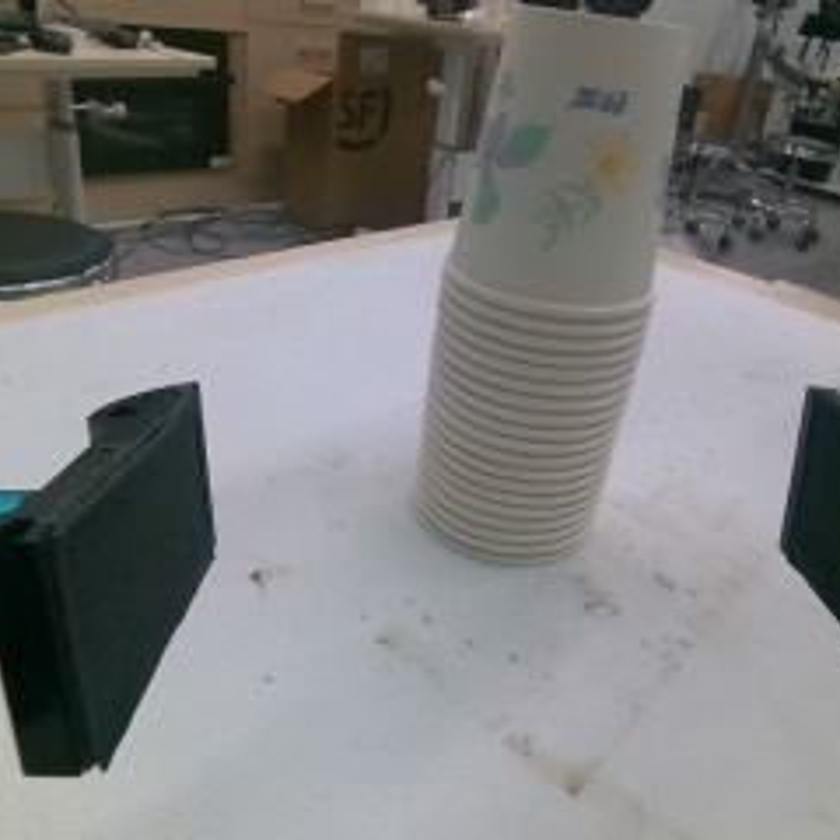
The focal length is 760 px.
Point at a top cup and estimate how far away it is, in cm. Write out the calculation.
Position in the image: (561, 211)
Opposite edges: (481, 143), (667, 174)
Size in the image = sqrt((667 - 481)^2 + (174 - 143)^2) = 189 px
Real size ≈ 5.6 cm
Depth = focal length * real size / size in the image = 760 * 5.6 / 189 = 22.5 cm
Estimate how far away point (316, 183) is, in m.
2.641
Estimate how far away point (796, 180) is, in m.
4.190
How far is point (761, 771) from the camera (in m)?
0.211
